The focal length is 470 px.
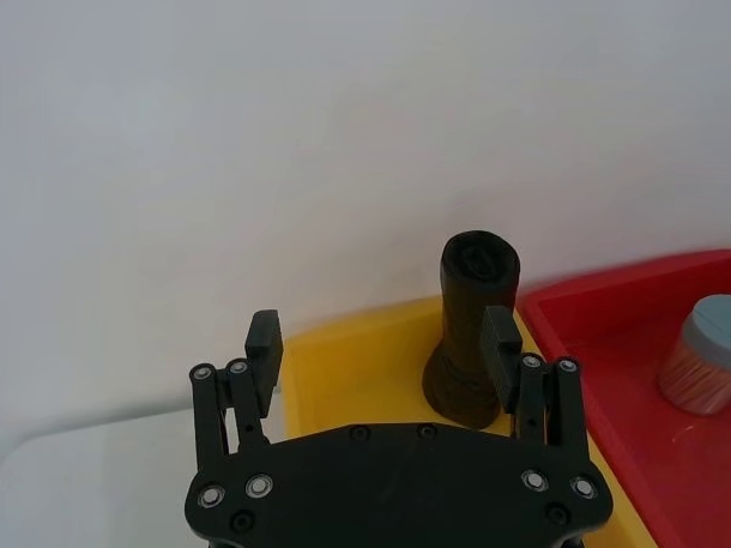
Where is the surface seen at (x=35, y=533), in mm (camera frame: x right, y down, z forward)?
(-249, 195, 350)

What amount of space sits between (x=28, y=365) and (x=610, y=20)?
0.456 metres

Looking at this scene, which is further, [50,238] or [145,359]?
[145,359]

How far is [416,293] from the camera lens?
37.6cm

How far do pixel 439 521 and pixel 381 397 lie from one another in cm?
30.7

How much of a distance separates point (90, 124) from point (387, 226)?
18.3 cm

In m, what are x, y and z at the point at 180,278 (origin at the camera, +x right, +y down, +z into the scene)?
(-0.129, 0.003, 0.328)

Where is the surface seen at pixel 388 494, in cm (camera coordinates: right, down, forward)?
(0.5, 4.7, 10.0)

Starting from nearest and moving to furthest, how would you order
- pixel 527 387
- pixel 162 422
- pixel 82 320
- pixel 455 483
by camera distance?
pixel 455 483 < pixel 527 387 < pixel 82 320 < pixel 162 422

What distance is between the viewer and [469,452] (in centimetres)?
10.8

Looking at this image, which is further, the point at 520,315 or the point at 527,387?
the point at 520,315

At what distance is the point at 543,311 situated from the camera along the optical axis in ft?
1.207

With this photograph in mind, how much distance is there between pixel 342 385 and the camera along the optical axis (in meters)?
0.400

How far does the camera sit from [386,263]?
0.348 metres

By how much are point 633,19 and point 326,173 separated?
186 millimetres

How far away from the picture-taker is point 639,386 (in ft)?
1.222

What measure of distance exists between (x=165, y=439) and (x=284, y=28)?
331 mm

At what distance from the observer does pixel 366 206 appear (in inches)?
12.17

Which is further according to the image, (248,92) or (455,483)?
(248,92)

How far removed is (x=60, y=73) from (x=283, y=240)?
0.490 feet

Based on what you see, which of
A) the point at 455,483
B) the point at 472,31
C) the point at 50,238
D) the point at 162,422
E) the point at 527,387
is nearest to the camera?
the point at 455,483

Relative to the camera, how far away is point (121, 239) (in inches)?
11.72

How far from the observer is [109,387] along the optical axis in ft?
1.296
